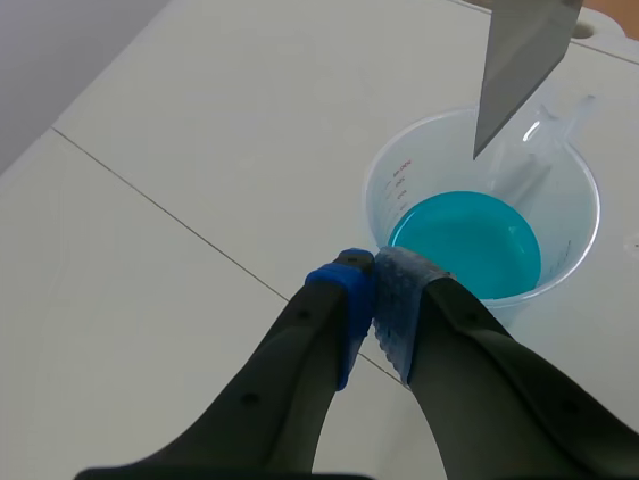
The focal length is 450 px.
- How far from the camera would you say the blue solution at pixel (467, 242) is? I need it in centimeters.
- roughly 24.5 centimeters
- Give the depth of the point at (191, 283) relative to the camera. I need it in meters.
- roughly 0.289 meters
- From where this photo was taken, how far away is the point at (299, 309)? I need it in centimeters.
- roughly 8.8 centimeters
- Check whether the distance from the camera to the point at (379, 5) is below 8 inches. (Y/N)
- N
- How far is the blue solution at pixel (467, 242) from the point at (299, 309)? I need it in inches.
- roughly 7.1 inches
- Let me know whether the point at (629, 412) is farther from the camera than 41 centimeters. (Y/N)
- N
